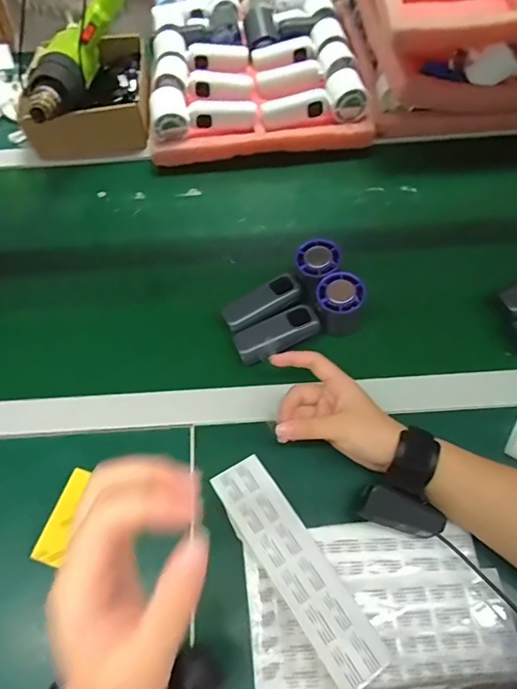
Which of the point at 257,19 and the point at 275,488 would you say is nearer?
the point at 275,488

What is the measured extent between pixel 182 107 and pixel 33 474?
1.752 feet

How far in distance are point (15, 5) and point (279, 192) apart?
0.735 m

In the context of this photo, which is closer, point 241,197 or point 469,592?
point 469,592

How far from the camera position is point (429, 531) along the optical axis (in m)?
0.390

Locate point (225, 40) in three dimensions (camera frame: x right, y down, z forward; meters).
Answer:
(-0.055, -0.500, 0.739)

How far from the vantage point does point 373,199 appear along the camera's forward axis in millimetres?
650

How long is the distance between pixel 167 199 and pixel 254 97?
0.231 m

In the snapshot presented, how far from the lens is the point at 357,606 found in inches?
14.94

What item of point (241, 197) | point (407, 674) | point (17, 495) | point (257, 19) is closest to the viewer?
point (407, 674)

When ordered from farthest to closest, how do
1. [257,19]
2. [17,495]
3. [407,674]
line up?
[257,19] → [17,495] → [407,674]

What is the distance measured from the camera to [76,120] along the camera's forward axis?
63.0 centimetres

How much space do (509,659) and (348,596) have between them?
13.2cm

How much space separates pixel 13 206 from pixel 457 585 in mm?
785

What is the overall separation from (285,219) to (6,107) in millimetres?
516

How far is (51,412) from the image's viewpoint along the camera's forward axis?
0.491 meters

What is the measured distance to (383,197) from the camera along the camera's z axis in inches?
25.64

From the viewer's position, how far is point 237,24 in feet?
2.387

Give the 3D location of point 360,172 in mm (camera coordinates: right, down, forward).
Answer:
(153, -262, 690)

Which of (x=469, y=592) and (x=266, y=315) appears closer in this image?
(x=469, y=592)

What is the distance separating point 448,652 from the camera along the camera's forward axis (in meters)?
0.370

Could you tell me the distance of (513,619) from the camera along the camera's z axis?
1.252 feet

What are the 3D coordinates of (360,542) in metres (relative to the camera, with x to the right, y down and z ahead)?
(0.093, 0.182, 0.413)
